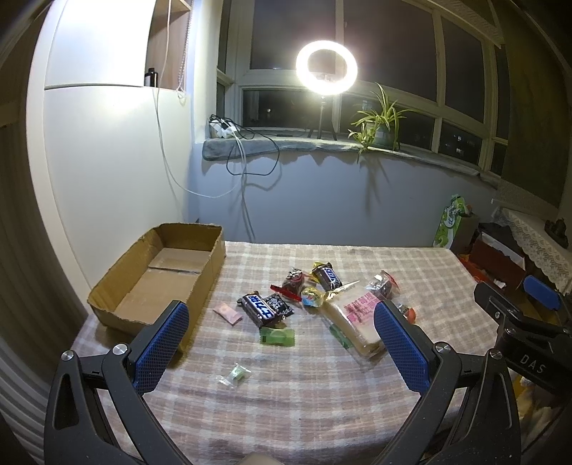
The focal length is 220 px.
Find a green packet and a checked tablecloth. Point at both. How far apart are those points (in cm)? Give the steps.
Green packet: at (276, 337), depth ~ 25.3 cm
Checked tablecloth: at (322, 393), depth ~ 19.5 cm
Difference in the image plane ~ 7.1 cm
Depth difference = 25.3 - 19.5 = 5.8 cm
Distance = sqrt(difference in the image plane**2 + depth difference**2) = sqrt(7.1**2 + 5.8**2) = 9.2 cm
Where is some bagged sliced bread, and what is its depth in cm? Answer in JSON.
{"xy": [352, 322], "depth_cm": 24.7}
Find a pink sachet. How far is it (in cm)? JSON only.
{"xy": [227, 313], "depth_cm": 29.0}
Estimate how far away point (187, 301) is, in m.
0.24
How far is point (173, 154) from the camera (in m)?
0.55
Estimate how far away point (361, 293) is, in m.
0.28
